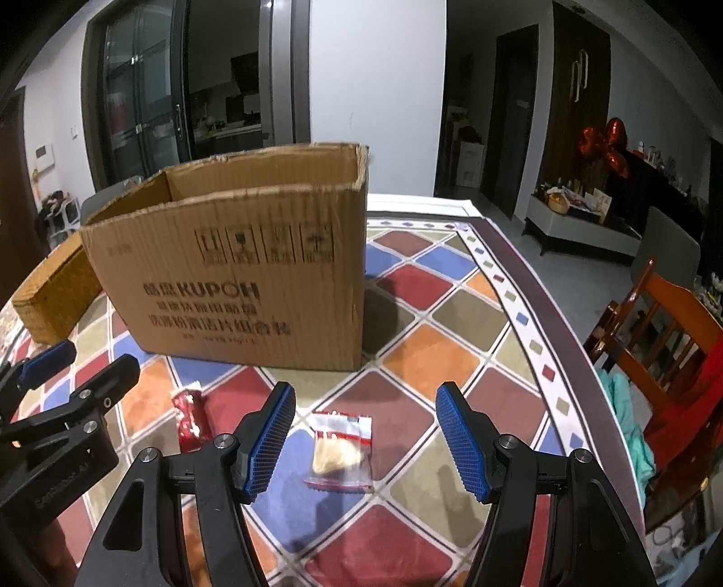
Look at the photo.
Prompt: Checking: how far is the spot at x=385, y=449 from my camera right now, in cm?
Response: Roughly 17.6cm from the viewpoint.

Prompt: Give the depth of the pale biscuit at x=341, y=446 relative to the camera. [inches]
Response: I'd say 6.5in.

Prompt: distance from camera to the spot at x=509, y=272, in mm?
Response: 338mm from the camera.

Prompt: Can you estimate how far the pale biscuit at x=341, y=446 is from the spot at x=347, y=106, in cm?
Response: Best guess: 128.1cm.

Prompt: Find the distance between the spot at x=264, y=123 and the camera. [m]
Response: The spot at x=264, y=123 sits about 1.211m away.

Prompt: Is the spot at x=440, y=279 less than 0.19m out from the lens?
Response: No.

